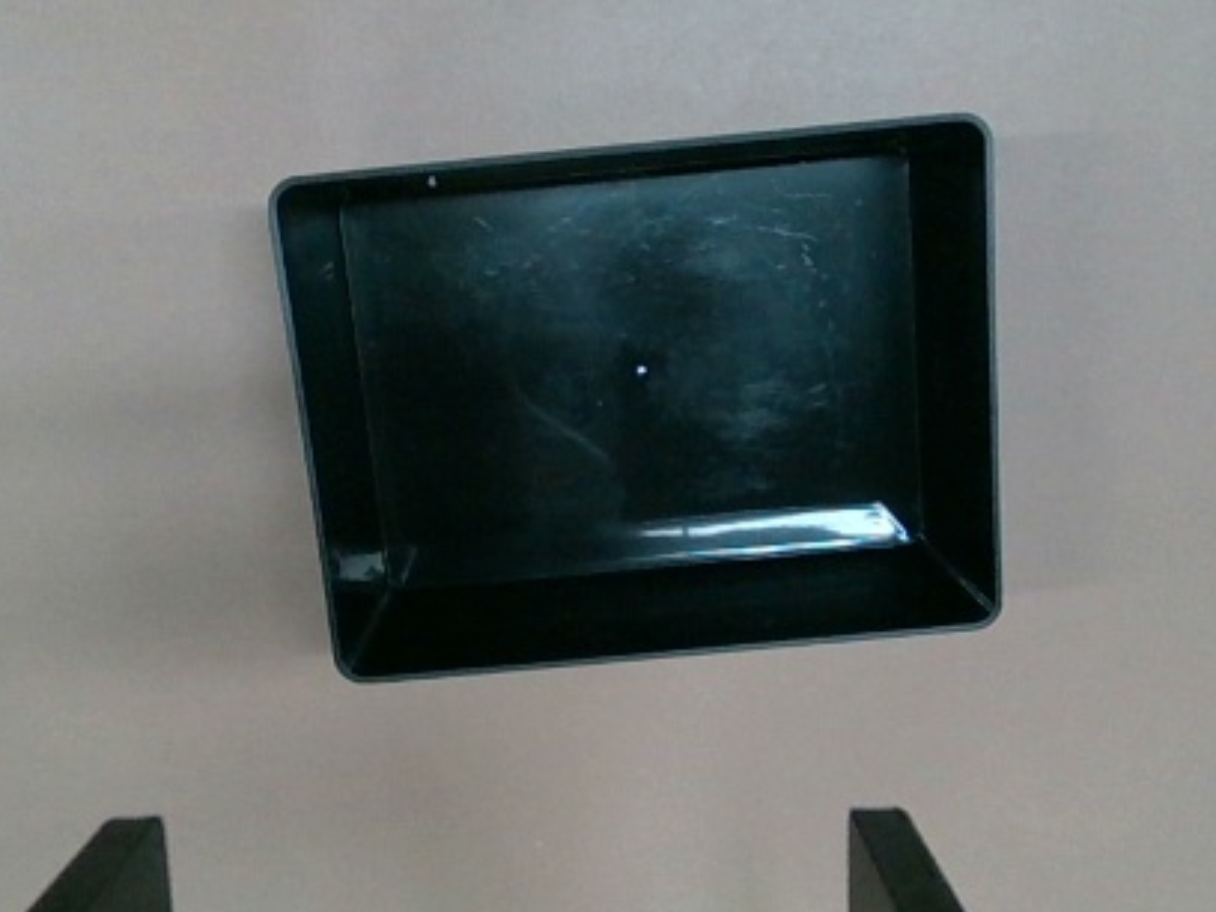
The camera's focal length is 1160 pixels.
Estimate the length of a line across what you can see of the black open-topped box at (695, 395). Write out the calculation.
Actual size ≈ 33.4 cm
Edges: (304, 430), (989, 369)
Size in the image = √((989 − 304)² + (430 − 369)²) = 688 px
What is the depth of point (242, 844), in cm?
68.5
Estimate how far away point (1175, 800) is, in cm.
67.5
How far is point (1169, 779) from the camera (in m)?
0.672
